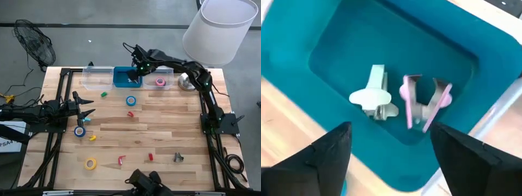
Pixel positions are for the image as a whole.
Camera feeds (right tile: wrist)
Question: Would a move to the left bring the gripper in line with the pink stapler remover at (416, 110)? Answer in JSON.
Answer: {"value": false}

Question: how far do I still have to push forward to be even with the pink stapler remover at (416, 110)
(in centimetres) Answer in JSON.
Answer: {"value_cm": 5.6}

